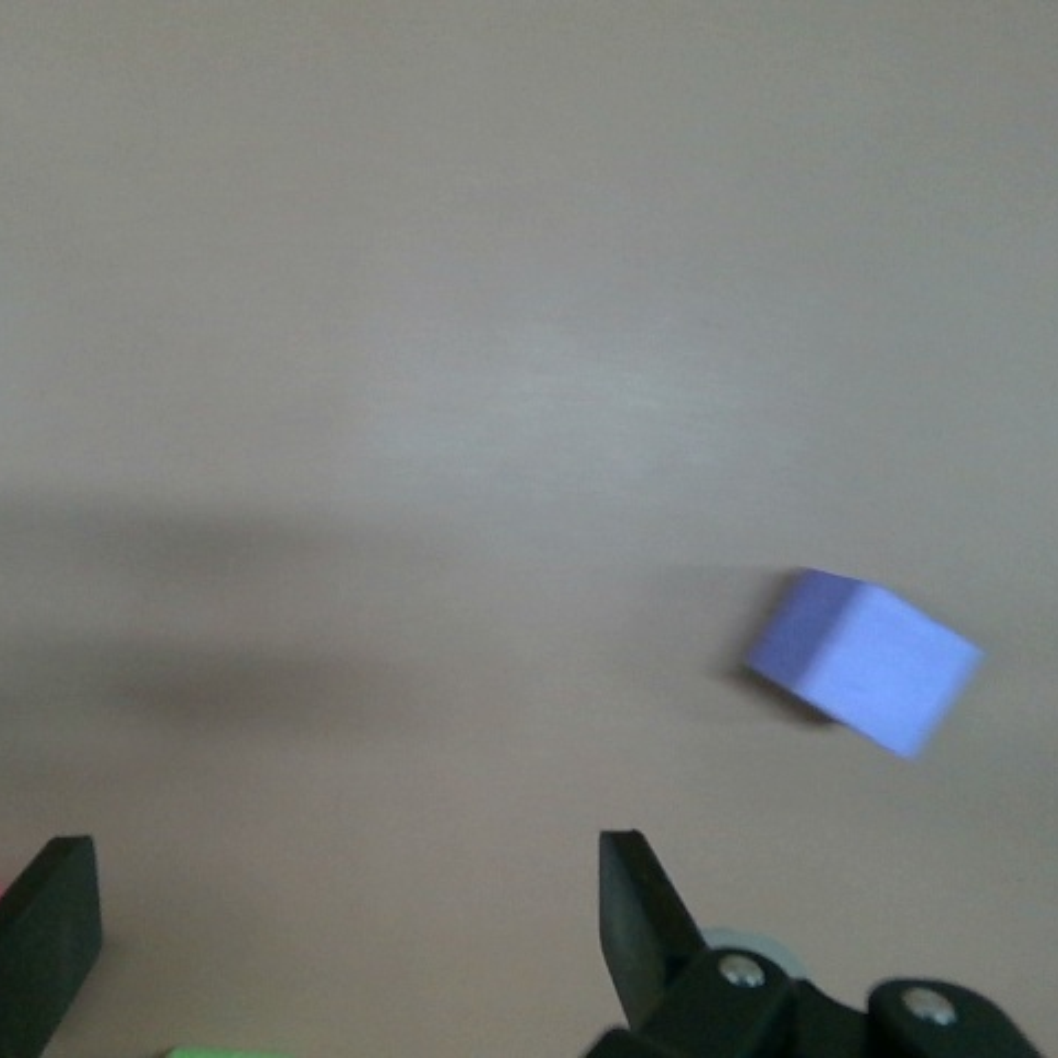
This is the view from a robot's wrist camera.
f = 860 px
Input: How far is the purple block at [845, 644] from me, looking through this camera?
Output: Roughly 364 mm.
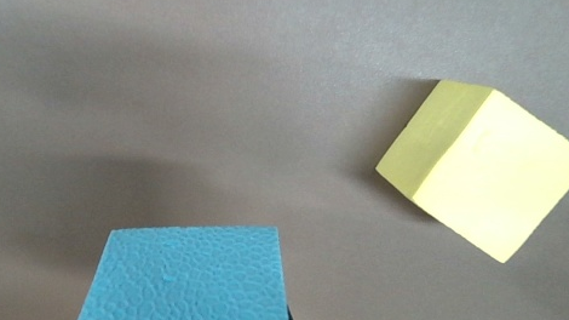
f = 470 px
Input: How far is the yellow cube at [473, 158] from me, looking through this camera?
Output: Roughly 211 mm.
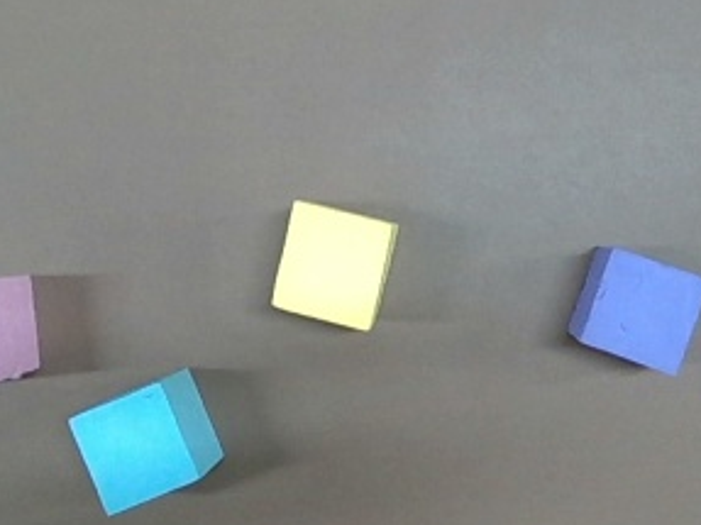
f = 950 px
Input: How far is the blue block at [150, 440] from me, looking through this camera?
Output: Roughly 537 mm.
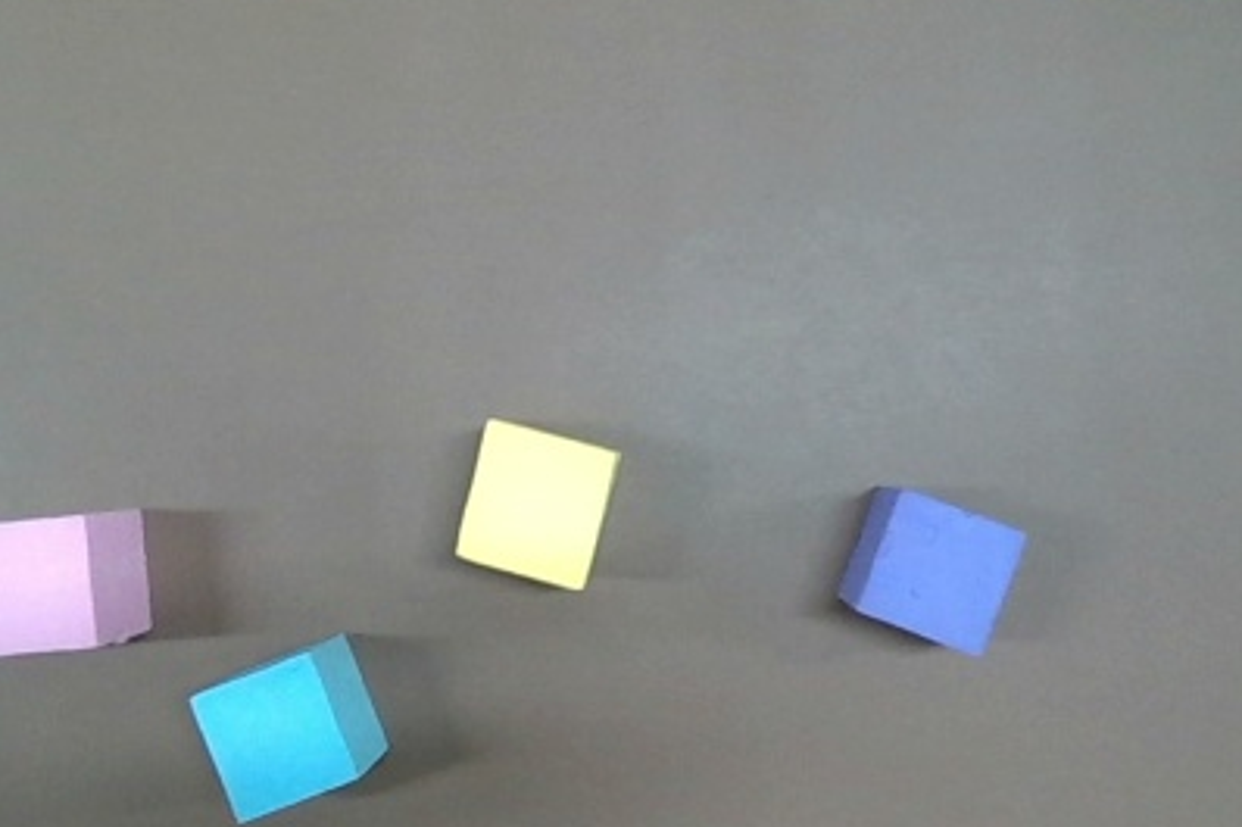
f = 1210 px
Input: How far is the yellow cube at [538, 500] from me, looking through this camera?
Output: Roughly 525 mm.
